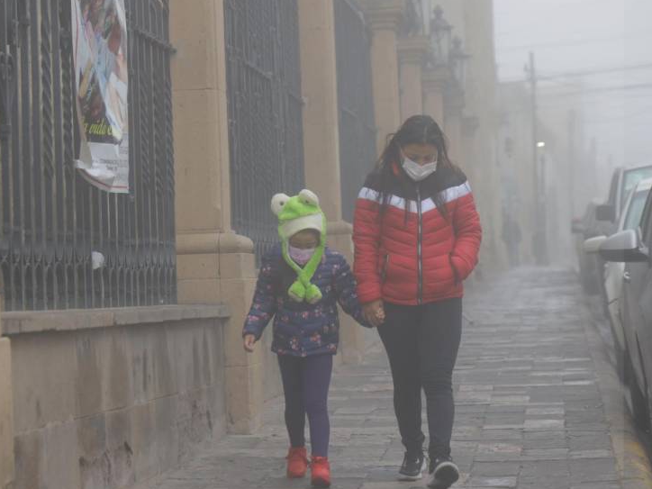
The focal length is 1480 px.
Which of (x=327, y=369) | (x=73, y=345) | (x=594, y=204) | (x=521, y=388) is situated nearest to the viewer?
(x=73, y=345)

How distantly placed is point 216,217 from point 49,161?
258 centimetres

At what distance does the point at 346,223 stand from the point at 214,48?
5.62 metres

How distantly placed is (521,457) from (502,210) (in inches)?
2137

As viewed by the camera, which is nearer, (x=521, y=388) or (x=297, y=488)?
(x=297, y=488)

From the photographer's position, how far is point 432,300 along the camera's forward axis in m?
7.05

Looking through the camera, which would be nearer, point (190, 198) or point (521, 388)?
point (190, 198)

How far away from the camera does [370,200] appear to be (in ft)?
23.5

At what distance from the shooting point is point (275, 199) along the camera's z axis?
740 cm

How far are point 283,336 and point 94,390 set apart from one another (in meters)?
1.21

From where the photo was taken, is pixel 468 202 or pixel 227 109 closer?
pixel 468 202

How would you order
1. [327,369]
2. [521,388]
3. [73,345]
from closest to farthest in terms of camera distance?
[73,345] → [327,369] → [521,388]

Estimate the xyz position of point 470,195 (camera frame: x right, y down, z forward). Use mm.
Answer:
(694, -234, 7138)

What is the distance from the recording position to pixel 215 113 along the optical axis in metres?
9.15

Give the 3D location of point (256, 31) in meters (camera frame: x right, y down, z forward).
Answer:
(-0.53, -1.62, 11.23)

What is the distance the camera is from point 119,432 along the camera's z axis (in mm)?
6816

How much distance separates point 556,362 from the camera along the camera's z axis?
511 inches

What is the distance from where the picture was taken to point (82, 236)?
23.4ft

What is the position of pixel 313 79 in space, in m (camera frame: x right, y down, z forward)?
(-0.11, -1.55, 13.93)

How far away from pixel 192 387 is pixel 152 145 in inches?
58.0

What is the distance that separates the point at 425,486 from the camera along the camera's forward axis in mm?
7094

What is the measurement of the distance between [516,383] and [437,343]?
14.8 feet

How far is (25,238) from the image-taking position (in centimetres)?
630
